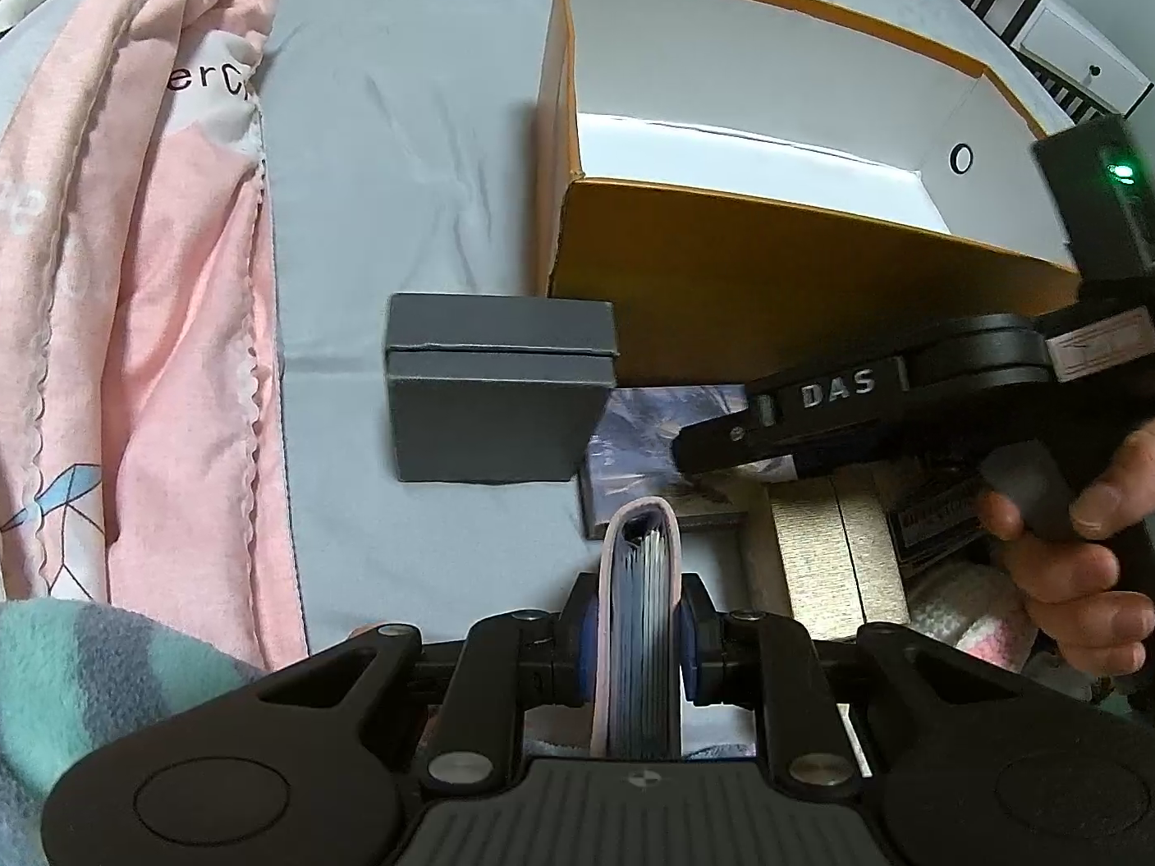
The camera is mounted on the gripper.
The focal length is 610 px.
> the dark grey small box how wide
7.1 centimeters
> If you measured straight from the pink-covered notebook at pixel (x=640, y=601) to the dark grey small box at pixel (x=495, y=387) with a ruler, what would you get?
8.4 centimeters
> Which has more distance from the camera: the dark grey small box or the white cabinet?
the white cabinet
